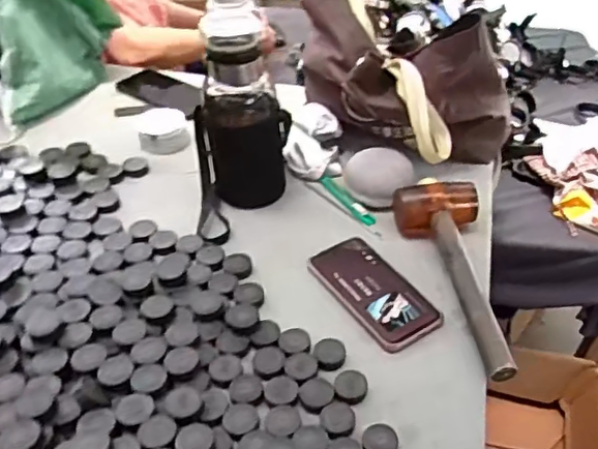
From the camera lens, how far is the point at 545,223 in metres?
1.03

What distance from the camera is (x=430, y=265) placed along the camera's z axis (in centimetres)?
68.5

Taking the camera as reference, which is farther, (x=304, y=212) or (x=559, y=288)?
(x=559, y=288)

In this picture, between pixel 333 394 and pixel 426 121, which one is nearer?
pixel 333 394

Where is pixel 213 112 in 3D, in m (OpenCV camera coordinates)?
(-0.096, -0.128, 0.730)

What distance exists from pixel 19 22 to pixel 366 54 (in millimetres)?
509

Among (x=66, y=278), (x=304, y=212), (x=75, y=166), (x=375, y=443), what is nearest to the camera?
(x=375, y=443)

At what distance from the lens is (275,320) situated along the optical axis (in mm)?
647

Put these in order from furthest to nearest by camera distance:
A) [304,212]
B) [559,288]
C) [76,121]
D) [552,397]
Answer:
1. [552,397]
2. [559,288]
3. [76,121]
4. [304,212]

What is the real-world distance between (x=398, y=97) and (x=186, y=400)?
1.470ft

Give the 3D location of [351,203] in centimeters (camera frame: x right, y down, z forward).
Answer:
(7.0, -2.6, 77.6)

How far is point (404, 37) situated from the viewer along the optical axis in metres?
0.76

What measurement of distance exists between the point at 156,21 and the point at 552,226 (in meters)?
1.05

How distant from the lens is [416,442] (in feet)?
1.69

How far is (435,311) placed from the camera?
0.63 meters

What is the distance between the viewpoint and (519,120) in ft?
3.62

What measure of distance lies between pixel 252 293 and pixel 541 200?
635mm

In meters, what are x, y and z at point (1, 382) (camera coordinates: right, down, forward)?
(-0.272, 0.148, 0.572)

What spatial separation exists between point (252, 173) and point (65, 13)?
414mm

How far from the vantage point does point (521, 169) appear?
1.11m

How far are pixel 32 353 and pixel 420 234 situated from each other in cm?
43.9

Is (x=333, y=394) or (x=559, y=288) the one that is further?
(x=559, y=288)

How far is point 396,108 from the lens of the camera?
0.77 metres
